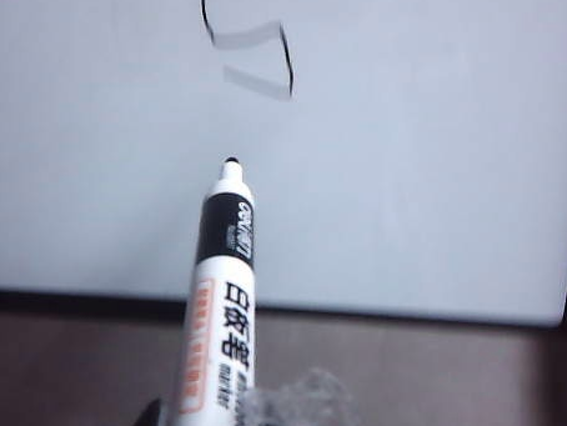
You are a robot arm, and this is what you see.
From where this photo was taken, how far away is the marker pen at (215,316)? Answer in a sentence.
Its depth is about 11.2 centimetres.
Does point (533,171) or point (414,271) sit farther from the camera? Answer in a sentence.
Point (414,271) is deeper.
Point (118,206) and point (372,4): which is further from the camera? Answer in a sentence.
Point (118,206) is further.
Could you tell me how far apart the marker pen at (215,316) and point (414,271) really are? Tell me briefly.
About 43.4 centimetres, straight-line.
